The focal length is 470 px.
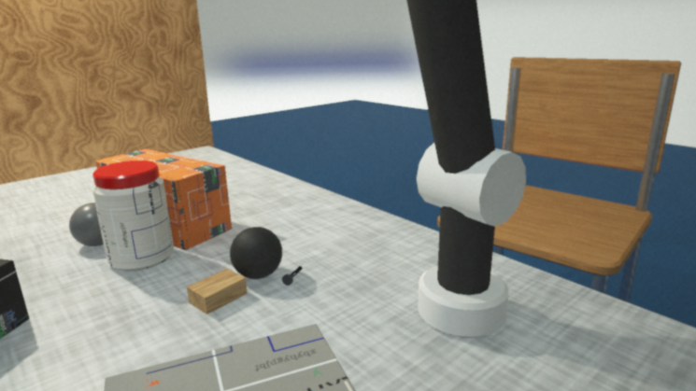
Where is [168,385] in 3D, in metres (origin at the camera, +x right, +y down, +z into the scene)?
(-0.095, 0.100, 0.248)

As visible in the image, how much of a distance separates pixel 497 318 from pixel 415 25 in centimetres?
25.7

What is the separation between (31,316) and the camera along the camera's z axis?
45.8 cm

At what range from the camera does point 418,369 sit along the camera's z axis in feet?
1.24

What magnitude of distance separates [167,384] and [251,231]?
0.851ft

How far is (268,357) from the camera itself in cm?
26.7

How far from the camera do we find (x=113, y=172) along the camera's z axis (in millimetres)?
516

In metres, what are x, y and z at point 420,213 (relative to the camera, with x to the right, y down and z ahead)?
(0.388, 0.094, 2.496)

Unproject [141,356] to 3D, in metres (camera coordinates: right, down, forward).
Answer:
(-0.176, 0.137, 0.400)

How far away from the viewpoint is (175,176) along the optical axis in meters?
0.57

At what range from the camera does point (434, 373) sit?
0.37 m

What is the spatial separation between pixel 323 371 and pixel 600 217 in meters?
1.18

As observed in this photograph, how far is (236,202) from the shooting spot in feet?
2.46

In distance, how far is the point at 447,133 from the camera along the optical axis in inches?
14.22

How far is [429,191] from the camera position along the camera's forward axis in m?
0.41

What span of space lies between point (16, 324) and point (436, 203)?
1.336 ft
